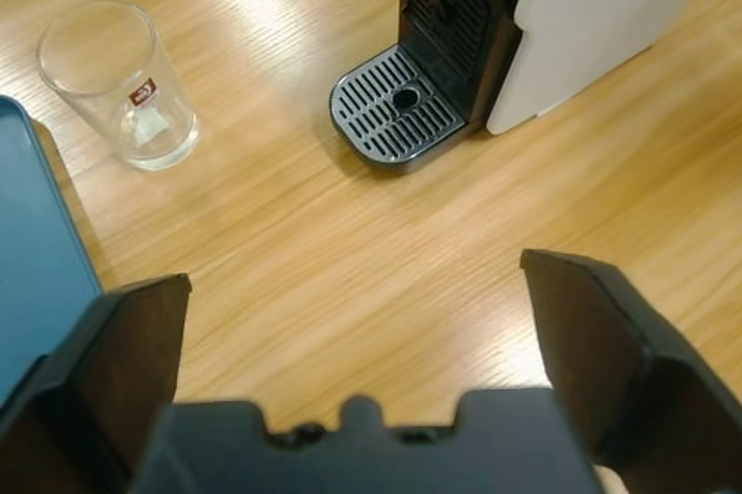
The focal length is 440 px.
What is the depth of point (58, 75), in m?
0.269
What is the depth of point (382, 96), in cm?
31.4
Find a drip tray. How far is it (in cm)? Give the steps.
Location: (391, 112)
Edge pixels: (355, 70), (426, 153)
Size in the image = √((426 − 355)² + (153 − 70)²) = 109 px
True size ≈ 8.2 cm
Depth = focal length × true size ÷ size in the image = 440 × 8.2 ÷ 109 = 33.1 cm
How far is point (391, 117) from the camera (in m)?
0.311
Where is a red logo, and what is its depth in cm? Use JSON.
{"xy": [148, 87], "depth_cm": 26.2}
